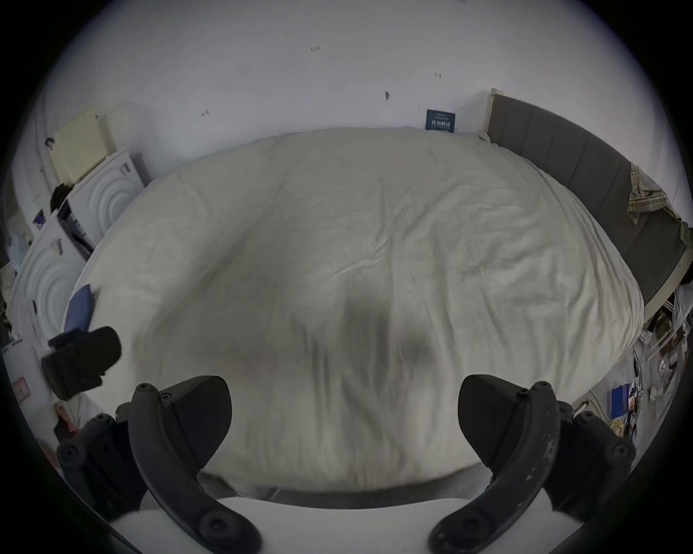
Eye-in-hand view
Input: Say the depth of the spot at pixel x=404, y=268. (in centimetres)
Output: ~27.0 centimetres.
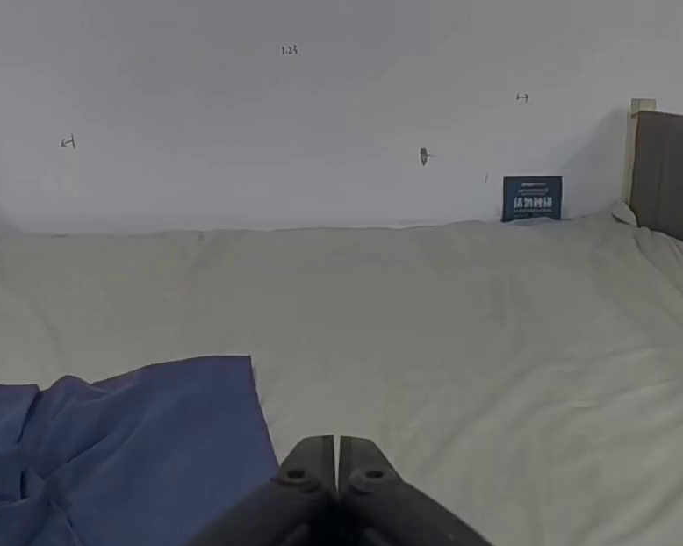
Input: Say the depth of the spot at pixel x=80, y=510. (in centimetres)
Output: ~39.5 centimetres.
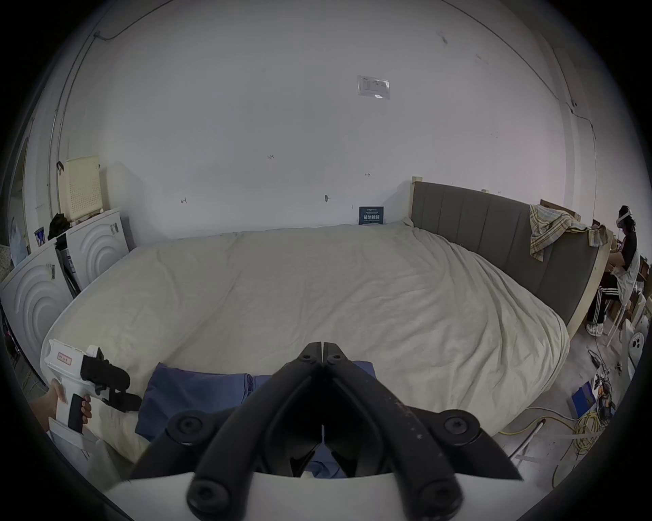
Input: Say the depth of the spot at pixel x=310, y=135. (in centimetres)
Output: ~100.4 centimetres.
